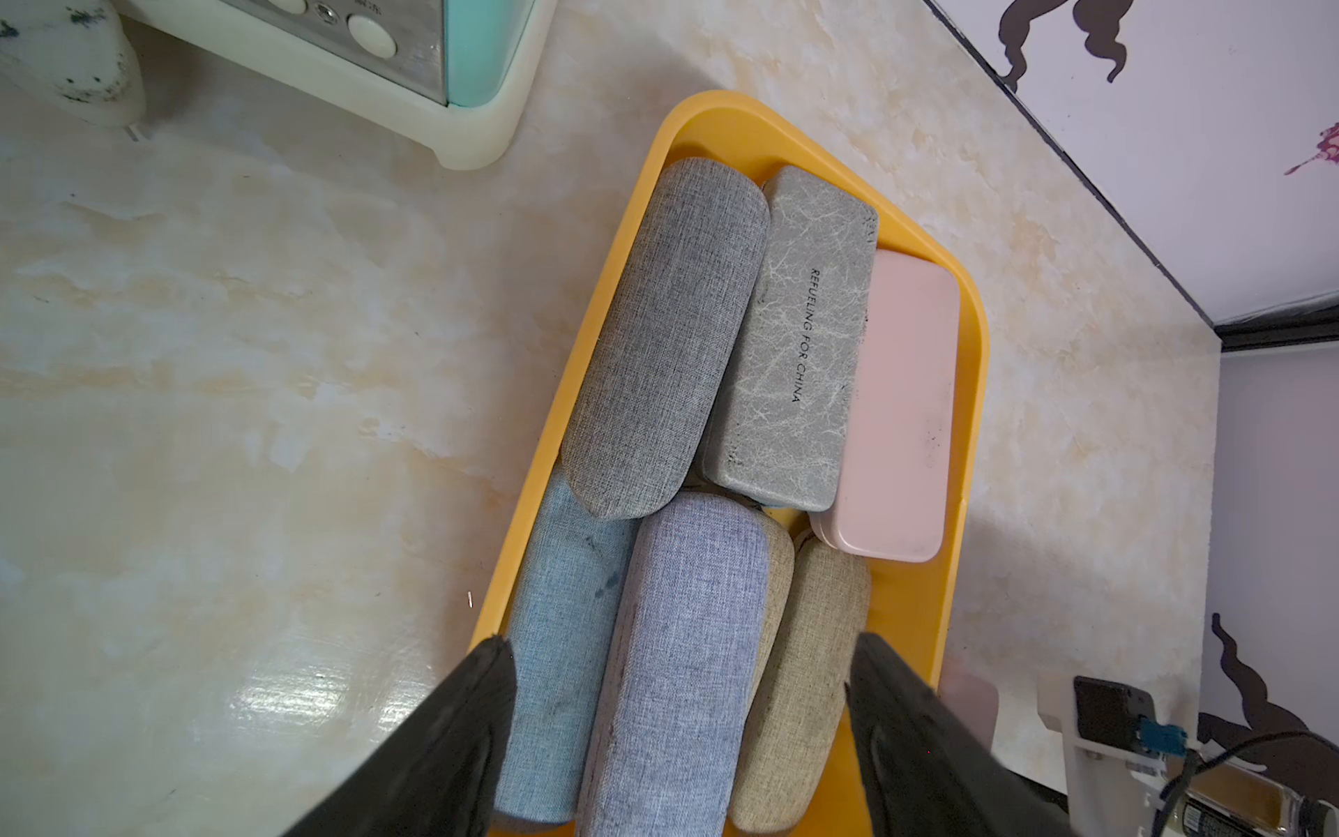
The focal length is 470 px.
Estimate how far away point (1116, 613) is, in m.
0.47
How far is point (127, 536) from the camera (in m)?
0.18
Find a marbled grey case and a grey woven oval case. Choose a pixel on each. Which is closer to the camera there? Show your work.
Marbled grey case: pixel (774, 437), depth: about 22.1 cm
Grey woven oval case: pixel (685, 286), depth: about 20.1 cm
Comparison: 20.1 < 22.1
Closer to the camera: grey woven oval case
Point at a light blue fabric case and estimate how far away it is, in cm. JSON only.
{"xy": [569, 585], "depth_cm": 21.1}
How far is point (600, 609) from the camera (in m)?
0.21
